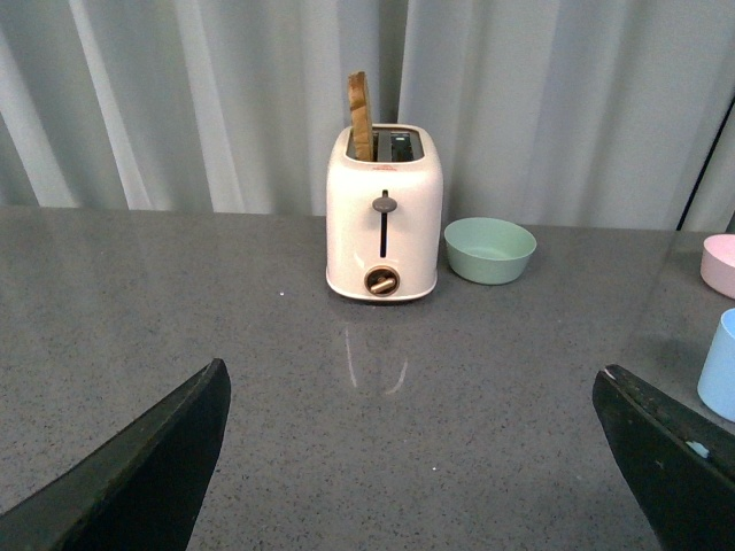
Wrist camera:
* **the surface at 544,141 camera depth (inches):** 27.0
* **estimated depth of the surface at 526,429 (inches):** 15.5
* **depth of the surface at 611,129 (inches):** 26.7
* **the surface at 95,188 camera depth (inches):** 31.1
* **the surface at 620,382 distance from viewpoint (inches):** 3.6
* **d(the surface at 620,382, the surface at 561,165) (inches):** 27.6
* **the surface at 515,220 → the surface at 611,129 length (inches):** 7.5
